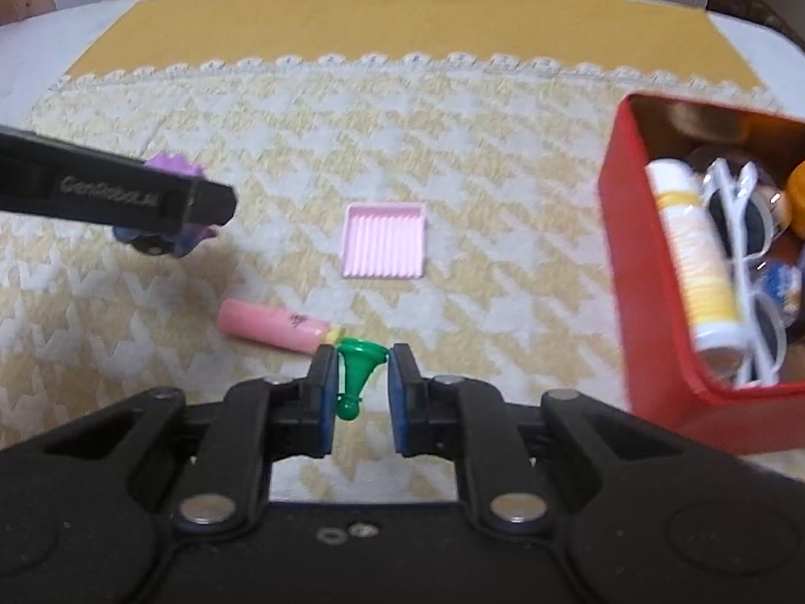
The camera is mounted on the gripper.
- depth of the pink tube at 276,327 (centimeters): 23.5
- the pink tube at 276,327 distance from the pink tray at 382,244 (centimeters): 7.6
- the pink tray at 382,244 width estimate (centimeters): 4.3
